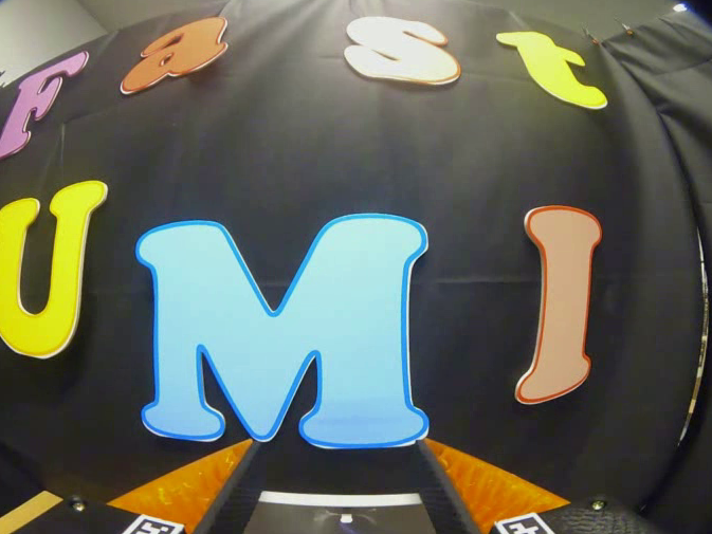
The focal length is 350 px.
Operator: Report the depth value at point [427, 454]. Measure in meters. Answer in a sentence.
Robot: I'd estimate 0.123 m.
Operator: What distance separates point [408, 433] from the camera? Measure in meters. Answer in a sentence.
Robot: The depth is 0.326 m.
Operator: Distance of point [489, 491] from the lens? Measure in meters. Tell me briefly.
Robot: About 0.085 m from the camera.
